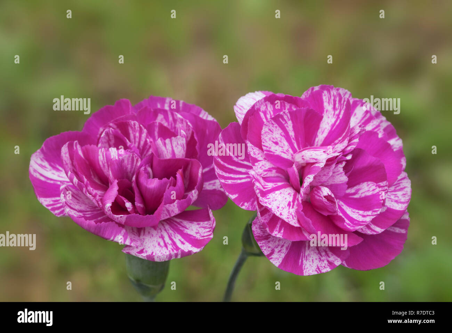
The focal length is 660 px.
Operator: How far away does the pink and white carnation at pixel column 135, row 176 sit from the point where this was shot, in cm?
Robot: Roughly 16.3 cm from the viewpoint.
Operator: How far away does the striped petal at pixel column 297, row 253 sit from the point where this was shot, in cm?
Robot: Roughly 16.2 cm from the viewpoint.
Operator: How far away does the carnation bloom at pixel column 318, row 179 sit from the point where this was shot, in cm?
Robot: Roughly 16.4 cm from the viewpoint.
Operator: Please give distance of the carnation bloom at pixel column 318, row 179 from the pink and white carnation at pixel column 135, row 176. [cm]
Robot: 4.5 cm
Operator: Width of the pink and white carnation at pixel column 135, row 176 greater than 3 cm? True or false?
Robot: True
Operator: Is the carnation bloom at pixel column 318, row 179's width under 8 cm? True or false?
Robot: True
